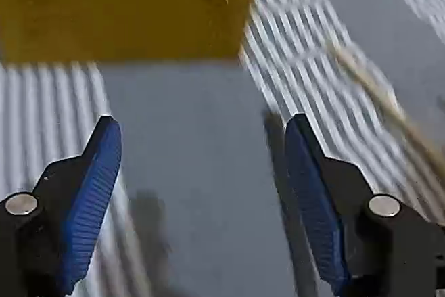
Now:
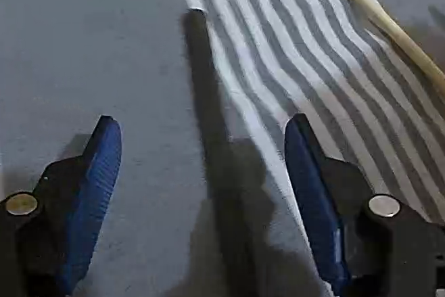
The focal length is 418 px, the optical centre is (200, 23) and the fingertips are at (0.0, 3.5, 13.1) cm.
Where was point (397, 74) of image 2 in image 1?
[413, 162]
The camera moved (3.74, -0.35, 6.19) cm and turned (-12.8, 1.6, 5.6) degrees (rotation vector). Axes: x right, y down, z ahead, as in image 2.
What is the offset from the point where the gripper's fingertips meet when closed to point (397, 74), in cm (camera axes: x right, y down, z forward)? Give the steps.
Same point in image 1: (413, 162)
Lens distortion: too large to triangulate
Depth ≈ 16.0 cm
Right of the camera ≈ 8.2 cm
Down from the camera ≈ 2.1 cm
Offset = (right, down, depth) - fingertips = (8.2, 2.1, 16.0) - (0.0, 3.5, 13.1) = (8.2, -1.4, 2.9) cm
Between the fingers? no
